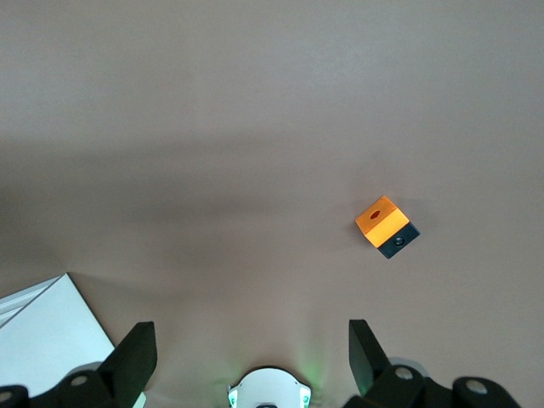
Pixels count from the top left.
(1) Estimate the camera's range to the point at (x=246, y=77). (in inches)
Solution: About 21.5 inches.
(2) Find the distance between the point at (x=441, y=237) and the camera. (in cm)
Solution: About 63.6 centimeters.
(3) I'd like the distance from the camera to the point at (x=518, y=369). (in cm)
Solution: About 74.0 centimeters.
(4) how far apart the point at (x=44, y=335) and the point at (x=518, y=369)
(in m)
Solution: About 0.976 meters.
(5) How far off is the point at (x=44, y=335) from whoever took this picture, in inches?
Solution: About 22.1 inches.
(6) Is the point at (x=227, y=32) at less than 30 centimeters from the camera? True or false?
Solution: False.
